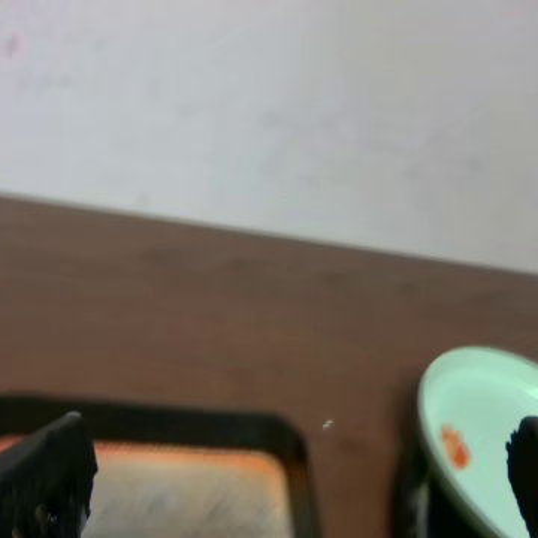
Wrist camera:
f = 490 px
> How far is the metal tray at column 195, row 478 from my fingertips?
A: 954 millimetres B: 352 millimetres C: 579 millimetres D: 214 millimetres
D
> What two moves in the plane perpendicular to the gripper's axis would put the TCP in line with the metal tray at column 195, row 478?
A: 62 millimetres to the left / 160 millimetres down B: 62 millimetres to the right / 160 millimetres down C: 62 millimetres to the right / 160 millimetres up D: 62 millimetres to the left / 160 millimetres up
A
